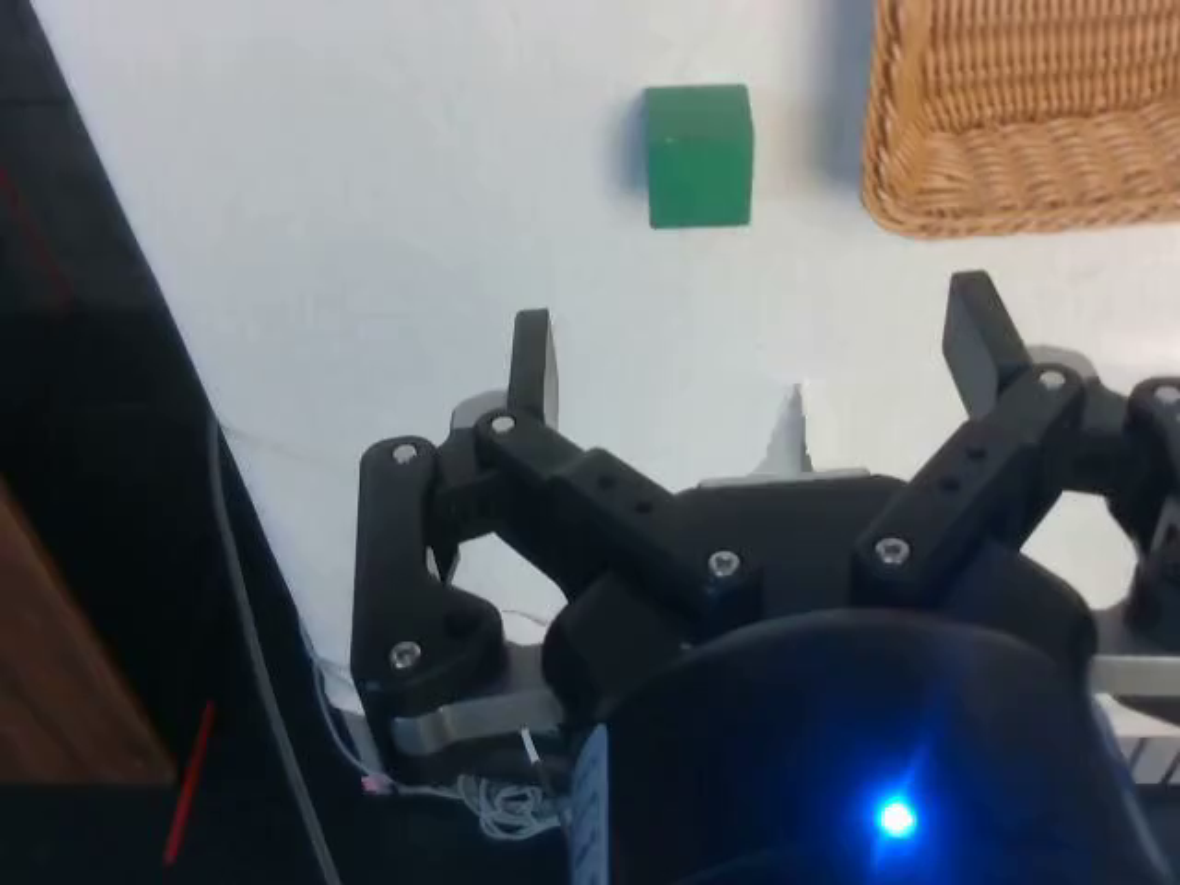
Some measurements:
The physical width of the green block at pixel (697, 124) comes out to 4.9 cm.
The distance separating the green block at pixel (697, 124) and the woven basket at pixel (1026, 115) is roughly 16.2 cm.
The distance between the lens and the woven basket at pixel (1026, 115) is 54.9 cm.
